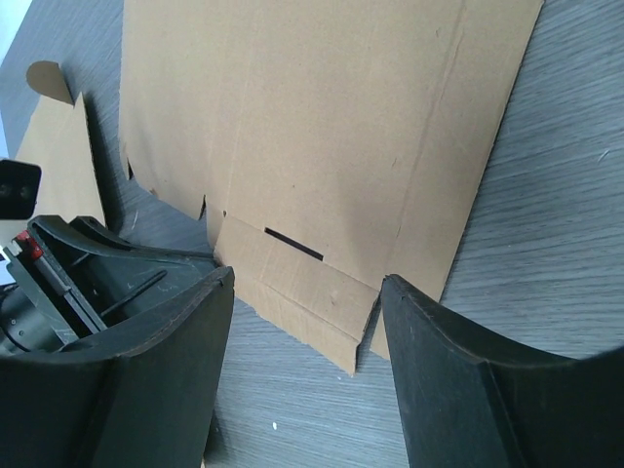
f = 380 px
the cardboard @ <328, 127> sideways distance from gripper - right 0.011 m
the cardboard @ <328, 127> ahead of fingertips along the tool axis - 0.104 m
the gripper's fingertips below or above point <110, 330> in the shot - above
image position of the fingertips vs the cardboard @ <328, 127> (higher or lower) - lower
